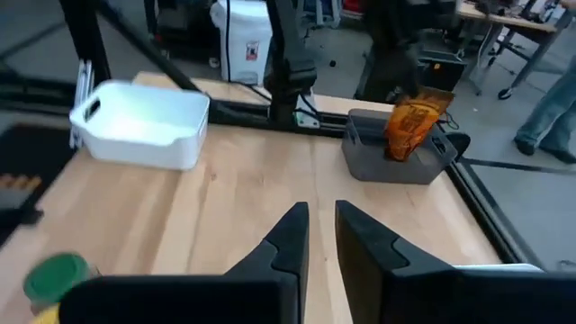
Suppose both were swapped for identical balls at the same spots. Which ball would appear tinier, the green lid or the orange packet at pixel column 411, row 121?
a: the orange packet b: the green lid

a

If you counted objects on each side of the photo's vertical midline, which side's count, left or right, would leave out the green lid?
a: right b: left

a

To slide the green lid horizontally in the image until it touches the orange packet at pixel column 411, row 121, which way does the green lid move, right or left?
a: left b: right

b

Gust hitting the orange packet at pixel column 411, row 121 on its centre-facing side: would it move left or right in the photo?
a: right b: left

a

